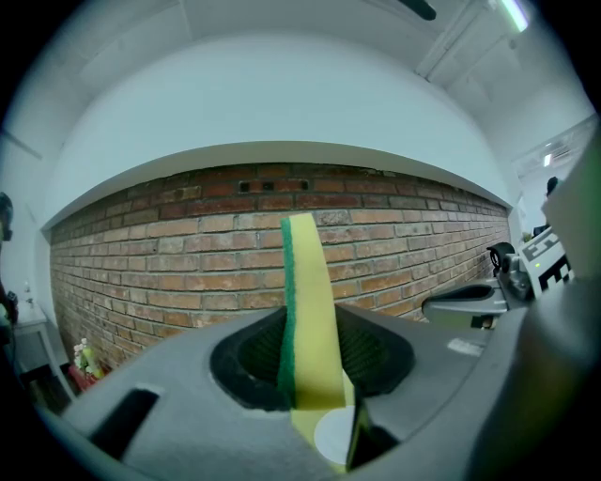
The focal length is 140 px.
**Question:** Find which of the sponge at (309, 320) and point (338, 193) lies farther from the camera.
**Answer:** point (338, 193)

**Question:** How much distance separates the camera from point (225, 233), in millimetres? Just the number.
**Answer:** 391

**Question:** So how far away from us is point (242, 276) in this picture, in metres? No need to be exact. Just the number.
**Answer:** 0.38

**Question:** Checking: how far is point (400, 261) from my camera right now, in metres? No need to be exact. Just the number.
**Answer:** 0.46

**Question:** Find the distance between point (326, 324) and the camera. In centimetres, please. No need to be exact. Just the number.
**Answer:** 9

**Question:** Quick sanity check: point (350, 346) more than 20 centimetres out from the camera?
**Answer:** No

